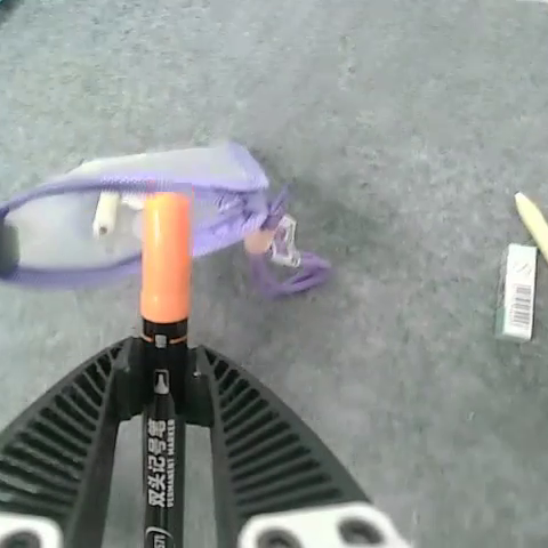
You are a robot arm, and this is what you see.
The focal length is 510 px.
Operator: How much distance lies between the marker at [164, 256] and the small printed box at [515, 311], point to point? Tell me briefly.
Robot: The 3D distance between the marker at [164, 256] and the small printed box at [515, 311] comes to 26.5cm.
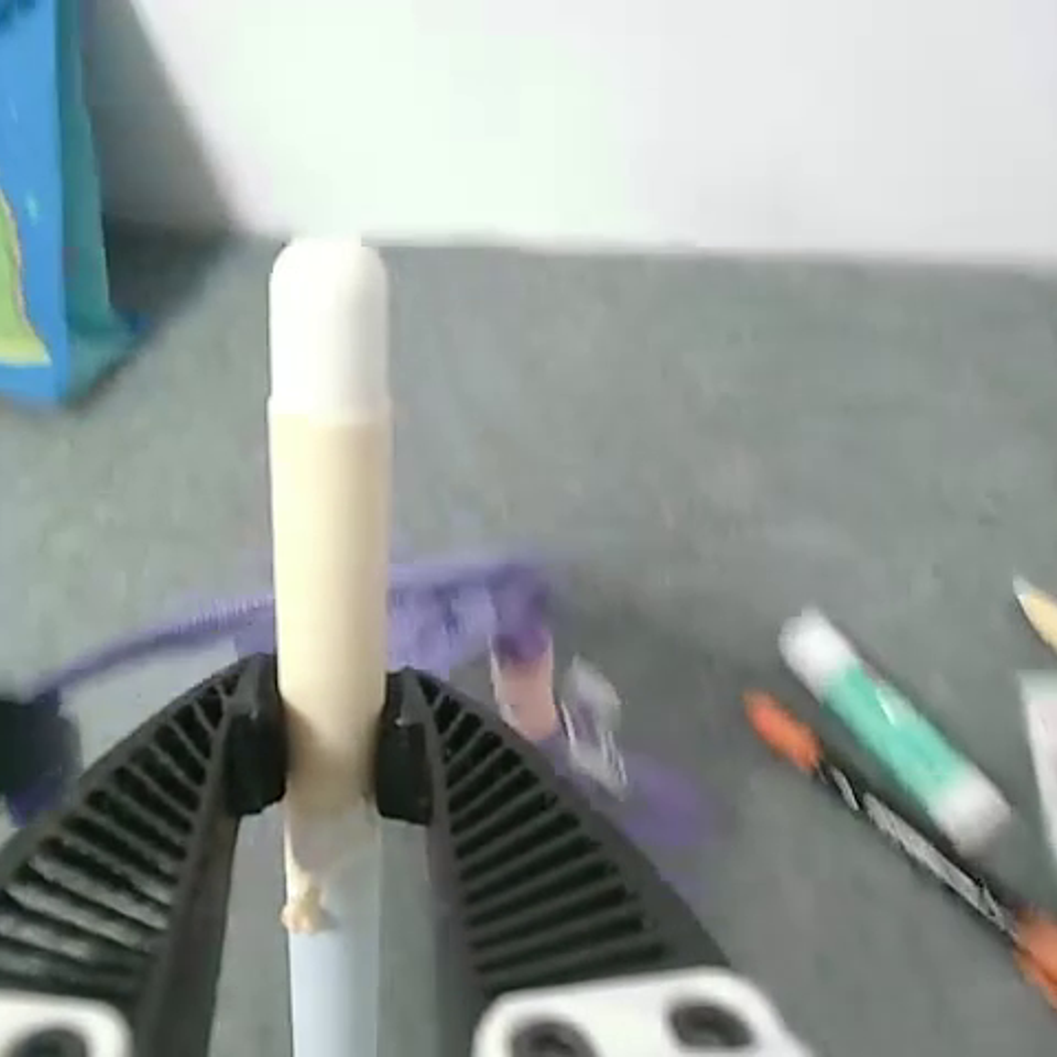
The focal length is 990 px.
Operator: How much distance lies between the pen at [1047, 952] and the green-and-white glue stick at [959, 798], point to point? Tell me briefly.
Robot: The 3D distance between the pen at [1047, 952] and the green-and-white glue stick at [959, 798] comes to 4.7cm.
